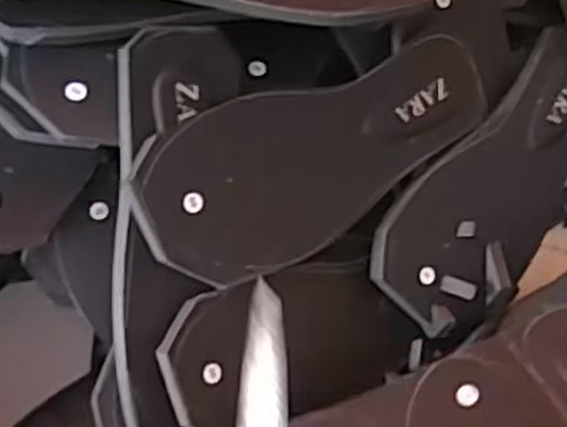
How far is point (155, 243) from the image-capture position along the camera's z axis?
0.421 meters

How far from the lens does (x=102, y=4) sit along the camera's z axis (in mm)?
426

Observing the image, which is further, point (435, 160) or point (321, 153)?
point (435, 160)

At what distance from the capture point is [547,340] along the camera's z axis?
1.525 feet

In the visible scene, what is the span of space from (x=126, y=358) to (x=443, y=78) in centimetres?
27.4

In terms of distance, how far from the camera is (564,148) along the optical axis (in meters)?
0.571

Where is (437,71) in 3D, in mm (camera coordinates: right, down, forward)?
(102, -93, 521)

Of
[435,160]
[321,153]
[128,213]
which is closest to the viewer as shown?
[128,213]

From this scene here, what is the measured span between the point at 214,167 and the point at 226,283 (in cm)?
6.6

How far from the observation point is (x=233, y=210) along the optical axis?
44.5cm

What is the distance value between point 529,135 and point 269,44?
0.196 meters

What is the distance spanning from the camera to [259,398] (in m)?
0.257

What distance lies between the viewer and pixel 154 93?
1.405 ft

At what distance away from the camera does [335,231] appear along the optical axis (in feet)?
1.586

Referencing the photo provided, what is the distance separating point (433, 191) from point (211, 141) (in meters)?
0.167

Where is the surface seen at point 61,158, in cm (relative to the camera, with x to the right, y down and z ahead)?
(-13.3, -3.3, 46.5)

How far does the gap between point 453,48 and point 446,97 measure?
0.034 m

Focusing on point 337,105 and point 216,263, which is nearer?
point 216,263

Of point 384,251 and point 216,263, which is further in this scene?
point 384,251

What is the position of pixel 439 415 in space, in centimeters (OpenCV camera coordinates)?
(8.5, 11.0, 42.8)

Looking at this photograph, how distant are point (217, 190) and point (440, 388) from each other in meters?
0.167

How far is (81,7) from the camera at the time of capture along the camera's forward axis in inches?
16.68

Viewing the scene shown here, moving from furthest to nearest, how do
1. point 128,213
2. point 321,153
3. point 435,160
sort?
point 435,160 > point 321,153 > point 128,213
